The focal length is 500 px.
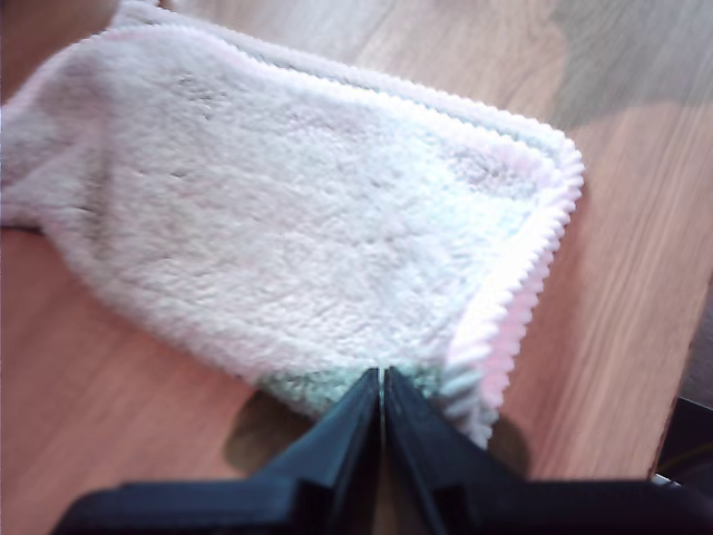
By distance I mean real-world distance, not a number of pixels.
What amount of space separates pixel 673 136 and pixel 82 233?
240 millimetres

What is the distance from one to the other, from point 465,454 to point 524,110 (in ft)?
0.58

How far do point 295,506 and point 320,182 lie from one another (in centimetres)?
16.3

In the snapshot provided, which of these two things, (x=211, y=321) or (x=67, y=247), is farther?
(x=67, y=247)

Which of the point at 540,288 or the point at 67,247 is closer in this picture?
the point at 540,288

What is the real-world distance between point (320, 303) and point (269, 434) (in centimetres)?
4.7

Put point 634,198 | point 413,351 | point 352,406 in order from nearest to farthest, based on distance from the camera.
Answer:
point 352,406 < point 413,351 < point 634,198

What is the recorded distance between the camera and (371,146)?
0.689 ft

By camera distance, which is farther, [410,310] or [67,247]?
[67,247]

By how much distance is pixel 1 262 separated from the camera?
0.23 meters

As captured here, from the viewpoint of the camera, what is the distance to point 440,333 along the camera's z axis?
16.5 centimetres

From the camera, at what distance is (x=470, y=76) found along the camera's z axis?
0.24 m

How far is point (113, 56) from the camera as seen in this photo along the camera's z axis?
0.810 feet

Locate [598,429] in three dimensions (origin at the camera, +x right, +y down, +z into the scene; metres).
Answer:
(0.071, 0.047, 0.153)

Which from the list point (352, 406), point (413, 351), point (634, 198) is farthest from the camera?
point (634, 198)

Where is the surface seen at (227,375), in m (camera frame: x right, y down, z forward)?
(-0.049, 0.036, 0.181)

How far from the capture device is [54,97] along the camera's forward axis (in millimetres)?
242

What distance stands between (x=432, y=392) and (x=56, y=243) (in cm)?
16.4

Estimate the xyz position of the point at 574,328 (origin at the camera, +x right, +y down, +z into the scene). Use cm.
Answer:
(7.1, 1.8, 17.0)

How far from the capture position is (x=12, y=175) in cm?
22.5

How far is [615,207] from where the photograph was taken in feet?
0.63

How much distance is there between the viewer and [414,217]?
0.19 m

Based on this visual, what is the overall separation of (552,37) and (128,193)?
20.6 cm
